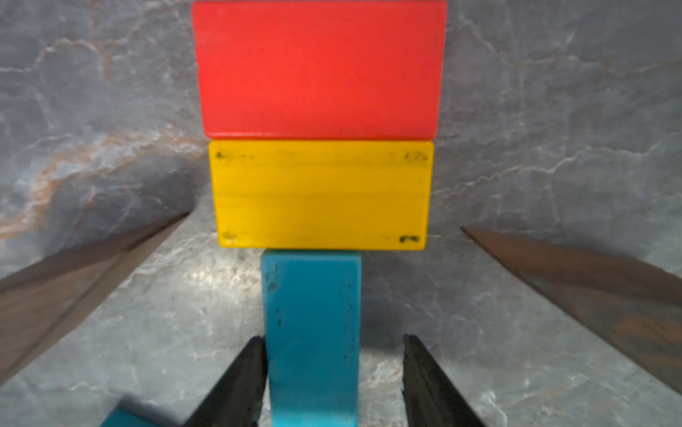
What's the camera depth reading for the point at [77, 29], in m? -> Approx. 0.073 m
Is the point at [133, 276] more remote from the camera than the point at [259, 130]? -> Yep
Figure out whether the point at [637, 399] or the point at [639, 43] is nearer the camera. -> The point at [639, 43]
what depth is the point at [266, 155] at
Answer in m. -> Approx. 0.071 m
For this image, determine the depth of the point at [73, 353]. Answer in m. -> Approx. 0.101 m
